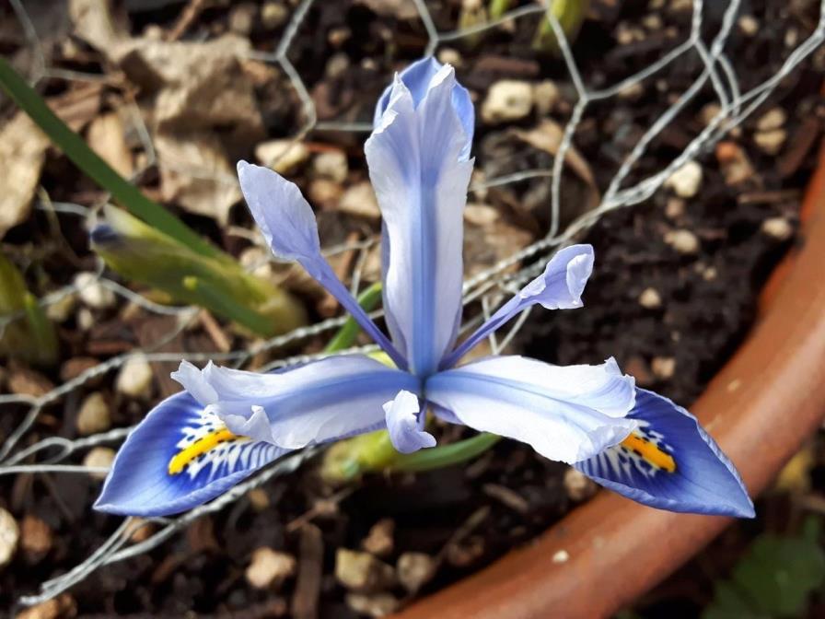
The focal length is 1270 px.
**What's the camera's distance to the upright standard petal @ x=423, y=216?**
14.1 cm

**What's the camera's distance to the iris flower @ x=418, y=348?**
14.7 cm

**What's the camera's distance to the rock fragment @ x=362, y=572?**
17.2 cm

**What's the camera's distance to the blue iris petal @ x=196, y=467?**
13.7 cm

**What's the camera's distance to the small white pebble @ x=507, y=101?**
19.7 cm

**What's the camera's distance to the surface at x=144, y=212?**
15.9 cm

